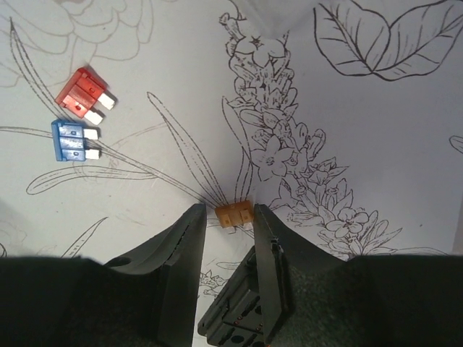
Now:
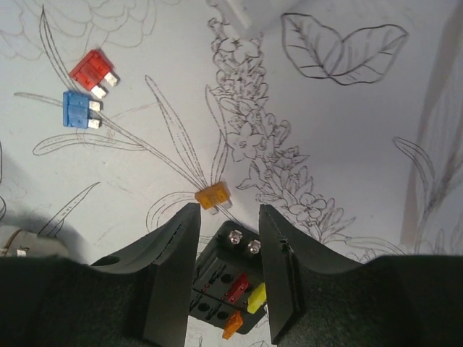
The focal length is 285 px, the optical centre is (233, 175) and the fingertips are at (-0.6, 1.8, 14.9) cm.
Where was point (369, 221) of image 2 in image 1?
[417, 231]
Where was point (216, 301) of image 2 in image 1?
[251, 332]
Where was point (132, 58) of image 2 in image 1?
[129, 73]
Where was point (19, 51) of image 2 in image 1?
out of view
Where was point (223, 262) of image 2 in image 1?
[256, 294]
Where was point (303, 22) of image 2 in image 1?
[339, 8]
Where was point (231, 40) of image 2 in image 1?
[249, 39]
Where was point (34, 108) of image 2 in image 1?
[20, 143]
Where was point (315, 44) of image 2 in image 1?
[354, 34]
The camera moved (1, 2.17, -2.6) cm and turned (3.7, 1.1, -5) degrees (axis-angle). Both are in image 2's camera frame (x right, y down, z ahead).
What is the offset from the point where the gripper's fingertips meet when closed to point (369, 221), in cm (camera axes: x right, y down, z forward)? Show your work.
In image 1: (417, 231)
Lens distortion: small
Without the rotation = (417, 231) rotated by (-3.7, -1.1, 5) degrees = (406, 265)
Parallax in y = 265 - 221 = 44 px
Pixels from centre = 265 - 175 = 90 px
Depth = (focal length * move down - pixels from centre * move ahead) / parallax = (285 * 2.17 - 90 * (-2.6)) / 44 = (618.45 - (-234)) / 44 = 852.45 / 44 = 19.4 cm
Right of the camera = (x - centre x) * depth / focal length = (369 - 233) * 19.4 / 285 = 9.3 cm
Down from the camera = (y - centre y) * depth / focal length = (221 - 175) * 19.4 / 285 = 3.1 cm
From the fingertips = (right, down, depth) - fingertips = (9.3, 3.1, 19.4) - (-0.6, 1.8, 14.9) = (9.9, 1.3, 4.5) cm
Is that point where the fingertips would close? no
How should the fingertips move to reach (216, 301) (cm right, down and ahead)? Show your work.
In image 1: (251, 332)
Lens distortion: small
Without the rotation = (251, 332) rotated by (-3.7, -1.1, 5) degrees = (231, 358)
Parallax in y = 358 - 301 = 57 px
Pixels from centre = 358 - 175 = 183 px
Depth = (focal length * move down - pixels from centre * move ahead) / parallax = (285 * 2.17 - 183 * (-2.6)) / 57 = (618.45 - (-475.8)) / 57 = 1094.25 / 57 = 19.2 cm
Right of the camera = (x - centre x) * depth / focal length = (216 - 233) * 19.2 / 285 = -1.1 cm
Down from the camera = (y - centre y) * depth / focal length = (301 - 175) * 19.2 / 285 = 8.5 cm
From the fingertips = (right, down, depth) - fingertips = (-1.1, 8.5, 19.2) - (-0.6, 1.8, 14.9) = (-0.5, 6.7, 4.3) cm
Is that point where the fingertips would close? no
